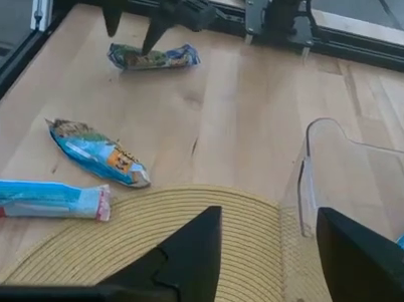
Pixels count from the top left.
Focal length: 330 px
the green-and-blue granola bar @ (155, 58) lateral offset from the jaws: left by 12.9 centimetres
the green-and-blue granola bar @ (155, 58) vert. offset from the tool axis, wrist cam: up by 4.5 centimetres
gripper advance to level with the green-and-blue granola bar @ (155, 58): 38.5 centimetres
